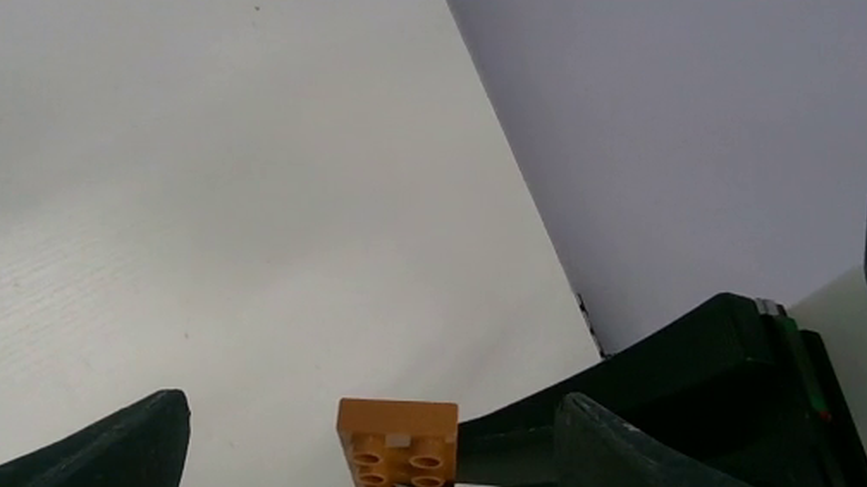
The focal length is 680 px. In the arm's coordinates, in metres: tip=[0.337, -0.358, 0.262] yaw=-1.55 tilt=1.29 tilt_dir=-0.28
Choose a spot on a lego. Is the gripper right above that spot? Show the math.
Lego: at (398, 446)
Spot straight below the gripper: (15, 461)
Error right in the picture ≈ 0.028 m
Error up in the picture ≈ -0.005 m, ignoring height (the point only appears above the landing spot because of the viewpoint)
Picture right, in the arm's axes = (cos(yaw), sin(yaw)) = (cos(-1.55), sin(-1.55)) = (0.021, -1.000)
Picture up, in the arm's axes = (-sin(yaw), cos(yaw)) = (1.000, 0.021)
Move = error right × picture right + error up × picture up = 0.028 × (0.021, -1.000) + (-0.005) × (1.000, 0.021) = (-0.004, -0.028) m
Target = tip + move = (0.337, -0.358) + (-0.004, -0.028) = (0.333, -0.386) m
Length of the move = √((-0.004)² + (-0.028)²) = 0.028 m
Lined up (within 0.02 m)? 0.028 ≥ 0.02, so no
